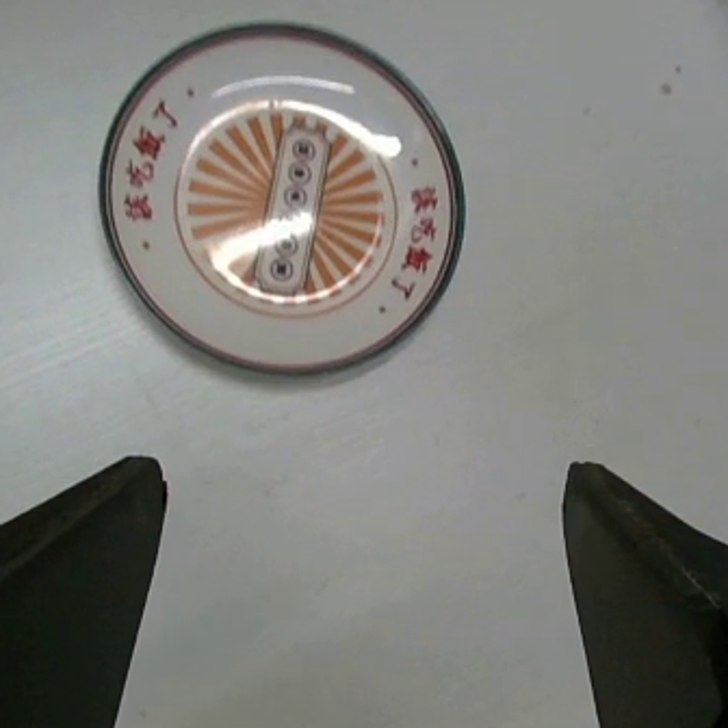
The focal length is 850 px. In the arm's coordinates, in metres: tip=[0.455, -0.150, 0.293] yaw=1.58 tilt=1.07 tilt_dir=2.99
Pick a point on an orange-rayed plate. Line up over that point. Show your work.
Orange-rayed plate: pixel (280, 200)
Where the gripper would land: (227, 507)
Gap right in the image ~ 0.021 m
Gap up in the image ~ 0.154 m
Image right, in the arm's axes = (cos(yaw), sin(yaw)) = (cos(1.58), sin(1.58)) = (-0.009, 1.000)
Image up, in the arm's axes = (-sin(yaw), cos(yaw)) = (-1.000, -0.009)
Move = gap right * image right + gap up * image up = 0.021 * (-0.009, 1.000) + 0.154 * (-1.000, -0.009) = (-0.154, 0.020) m
New position = tip + move = (0.455, -0.150) + (-0.154, 0.020) = (0.301, -0.130) m
Distance to move = sqrt((-0.154)**2 + 0.020**2) = 0.155 m
Lined up to begin with (within 0.02 m)? 0.155 >= 0.02, so no
